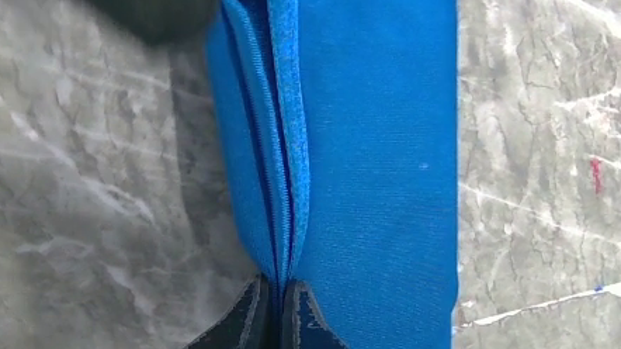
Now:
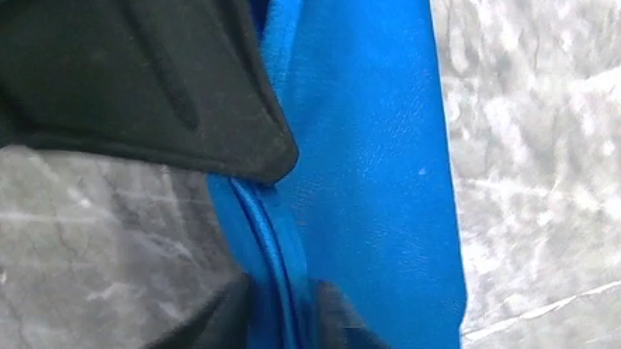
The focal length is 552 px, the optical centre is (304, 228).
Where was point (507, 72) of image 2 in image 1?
[502, 78]
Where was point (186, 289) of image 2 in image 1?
[140, 253]
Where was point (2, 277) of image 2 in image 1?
out of view
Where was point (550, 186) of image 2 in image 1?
[519, 199]
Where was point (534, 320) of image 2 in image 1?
[484, 327]
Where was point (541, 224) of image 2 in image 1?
[506, 235]
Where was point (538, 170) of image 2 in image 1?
[512, 182]
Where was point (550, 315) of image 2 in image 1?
[497, 325]
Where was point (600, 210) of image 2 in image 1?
[556, 230]
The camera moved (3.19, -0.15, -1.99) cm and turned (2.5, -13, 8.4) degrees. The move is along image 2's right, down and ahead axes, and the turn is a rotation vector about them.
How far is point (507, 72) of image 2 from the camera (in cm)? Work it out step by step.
Same point in image 1: (502, 78)
Lens distortion: small
Without the rotation = (502, 78) rotated by (-2.5, 13, -8.4) degrees = (628, 49)
Parallax in x = 628 − 507 = 121 px
Pixels from centre = 628 − 304 = 324 px
Depth = (focal length × move right − pixels from centre × move ahead) ÷ parallax = (552 × 3.19 − 324 × (-1.99)) ÷ 121 = (1760.88 − (-644.76)) ÷ 121 = 2405.64 ÷ 121 = 19.9 cm
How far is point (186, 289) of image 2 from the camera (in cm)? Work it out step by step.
Same point in image 1: (140, 253)
Lens distortion: small
Without the rotation = (140, 253) rotated by (-2.5, 13, -8.4) degrees = (276, 290)
Parallax in x = 276 − 186 = 90 px
Pixels from centre = 276 − 304 = -28 px
Depth = (focal length × move right − pixels from centre × move ahead) ÷ parallax = (552 × 3.19 − (-28) × (-1.99)) ÷ 90 = (1760.88 − 55.72) ÷ 90 = 1705.16 ÷ 90 = 18.9 cm
